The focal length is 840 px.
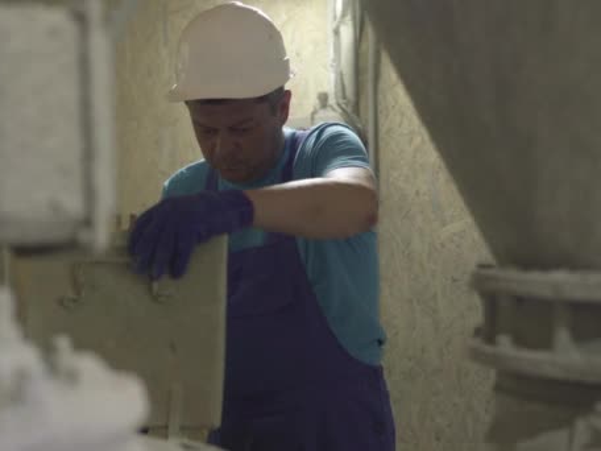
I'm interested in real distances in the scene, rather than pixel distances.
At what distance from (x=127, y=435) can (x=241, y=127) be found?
114cm

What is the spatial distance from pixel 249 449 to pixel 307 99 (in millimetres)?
1527

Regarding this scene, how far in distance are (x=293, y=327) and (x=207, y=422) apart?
0.36m

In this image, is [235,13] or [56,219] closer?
[56,219]

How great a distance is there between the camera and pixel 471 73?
1.13 meters

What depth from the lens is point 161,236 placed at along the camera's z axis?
4.32 feet

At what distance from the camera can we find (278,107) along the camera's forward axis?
72.0 inches

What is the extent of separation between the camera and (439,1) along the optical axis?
3.70 feet

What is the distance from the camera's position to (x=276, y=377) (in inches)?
66.0

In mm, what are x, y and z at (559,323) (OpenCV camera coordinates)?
(329, 125, 1074)

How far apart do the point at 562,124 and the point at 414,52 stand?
0.81 ft

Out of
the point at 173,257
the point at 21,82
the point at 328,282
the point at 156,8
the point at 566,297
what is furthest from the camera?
the point at 156,8

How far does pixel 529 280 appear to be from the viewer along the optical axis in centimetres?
109

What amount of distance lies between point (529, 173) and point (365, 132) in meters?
1.68

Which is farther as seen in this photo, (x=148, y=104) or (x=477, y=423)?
(x=148, y=104)

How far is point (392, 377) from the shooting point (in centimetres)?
277

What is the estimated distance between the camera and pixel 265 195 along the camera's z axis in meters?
1.44

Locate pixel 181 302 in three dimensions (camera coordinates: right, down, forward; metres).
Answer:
(-0.20, 0.13, 1.37)

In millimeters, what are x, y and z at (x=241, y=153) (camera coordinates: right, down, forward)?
(-124, -152, 1776)

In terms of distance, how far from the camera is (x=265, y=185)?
185cm

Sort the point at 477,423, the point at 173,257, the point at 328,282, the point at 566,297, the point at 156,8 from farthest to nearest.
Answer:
the point at 156,8 > the point at 477,423 > the point at 328,282 > the point at 173,257 > the point at 566,297

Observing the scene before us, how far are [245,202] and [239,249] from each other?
37 cm

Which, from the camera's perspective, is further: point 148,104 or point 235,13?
point 148,104
